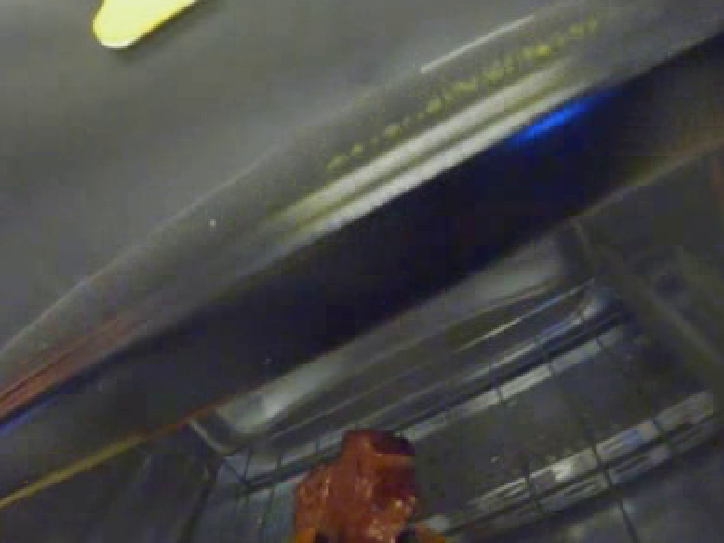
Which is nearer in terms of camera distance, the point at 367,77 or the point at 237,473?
the point at 237,473

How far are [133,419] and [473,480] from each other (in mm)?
198

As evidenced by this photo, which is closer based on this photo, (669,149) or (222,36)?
(669,149)

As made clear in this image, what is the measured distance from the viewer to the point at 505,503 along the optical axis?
0.733ft

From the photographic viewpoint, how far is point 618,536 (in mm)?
177

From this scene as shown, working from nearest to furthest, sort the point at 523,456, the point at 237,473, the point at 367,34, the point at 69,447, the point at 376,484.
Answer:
the point at 69,447 < the point at 376,484 < the point at 523,456 < the point at 237,473 < the point at 367,34

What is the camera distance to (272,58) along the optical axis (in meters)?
0.436

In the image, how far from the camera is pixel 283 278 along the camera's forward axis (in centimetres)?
7.2

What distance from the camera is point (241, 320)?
0.075 meters

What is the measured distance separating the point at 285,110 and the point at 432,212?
0.405 m

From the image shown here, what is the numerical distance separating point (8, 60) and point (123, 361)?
50.0 centimetres

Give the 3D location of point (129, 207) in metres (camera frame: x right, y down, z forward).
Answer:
(-0.190, -0.061, 0.463)

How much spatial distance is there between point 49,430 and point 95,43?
460 millimetres

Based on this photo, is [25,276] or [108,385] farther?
[25,276]

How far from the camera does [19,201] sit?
45.8cm

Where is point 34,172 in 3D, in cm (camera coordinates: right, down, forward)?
(-27.8, -10.0, 45.0)

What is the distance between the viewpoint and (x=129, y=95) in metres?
0.443

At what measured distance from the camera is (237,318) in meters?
0.075

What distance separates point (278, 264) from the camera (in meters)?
0.072

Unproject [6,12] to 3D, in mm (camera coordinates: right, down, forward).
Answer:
(-315, -269, 420)

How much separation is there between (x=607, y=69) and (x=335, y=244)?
0.132ft

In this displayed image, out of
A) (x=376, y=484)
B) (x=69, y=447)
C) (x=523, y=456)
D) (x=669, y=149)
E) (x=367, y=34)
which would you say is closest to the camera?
(x=669, y=149)
